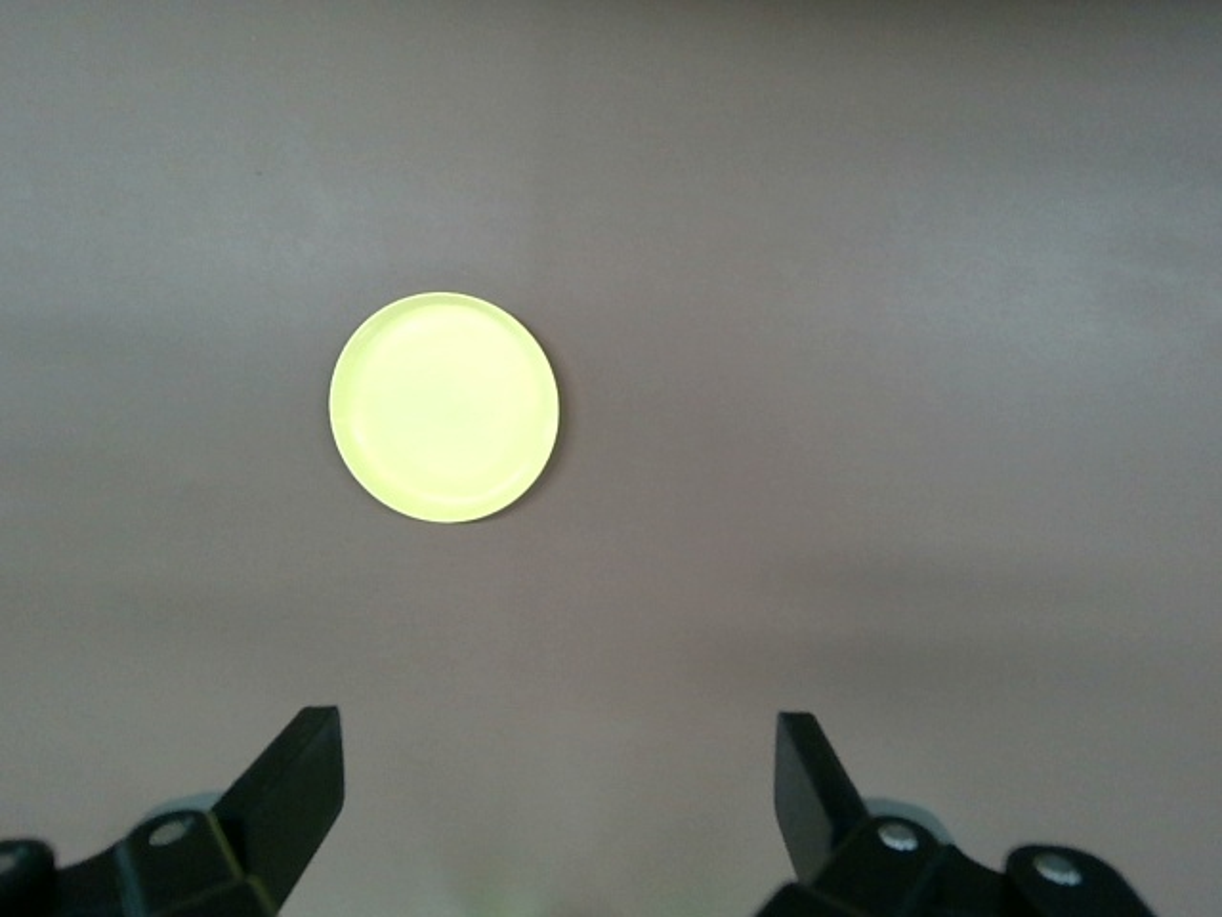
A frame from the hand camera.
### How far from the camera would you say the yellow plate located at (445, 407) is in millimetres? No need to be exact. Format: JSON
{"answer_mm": 610}

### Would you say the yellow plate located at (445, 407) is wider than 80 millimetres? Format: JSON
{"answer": true}

